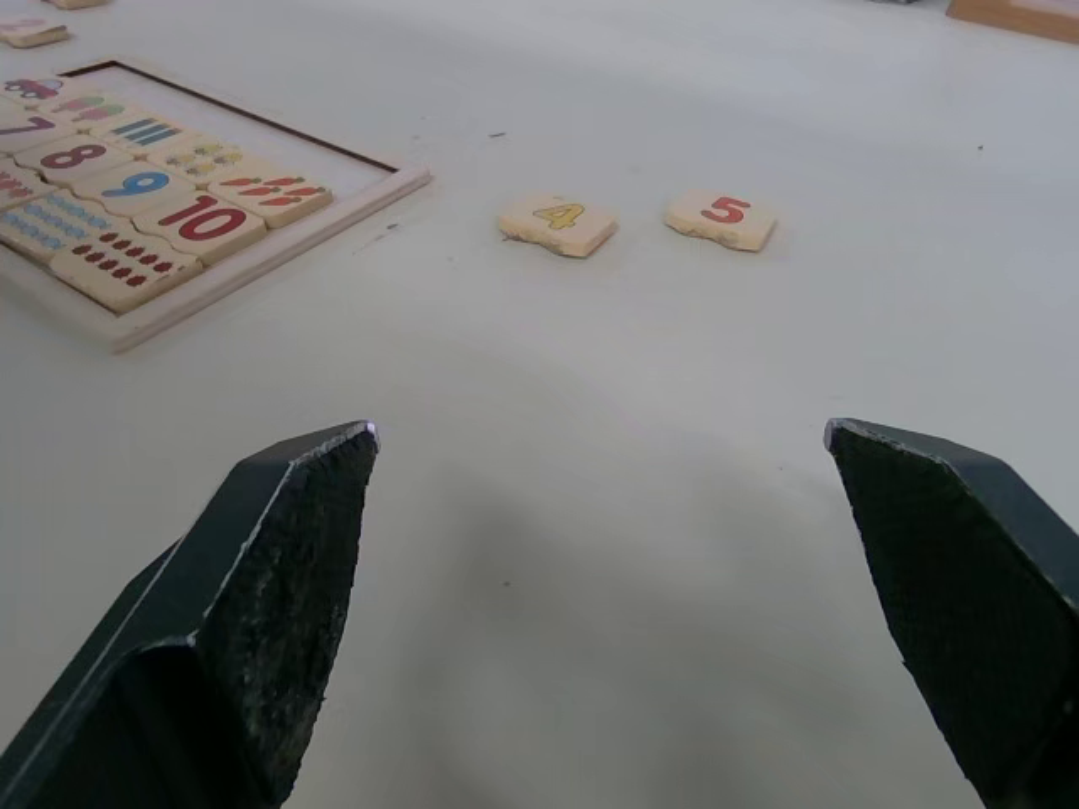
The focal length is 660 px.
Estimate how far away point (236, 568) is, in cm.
6.1
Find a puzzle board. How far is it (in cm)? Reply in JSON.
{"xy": [196, 144], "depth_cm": 25.7}
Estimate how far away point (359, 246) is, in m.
0.22
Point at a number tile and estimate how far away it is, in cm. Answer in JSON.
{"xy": [705, 214], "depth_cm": 24.0}
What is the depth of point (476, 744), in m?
0.10
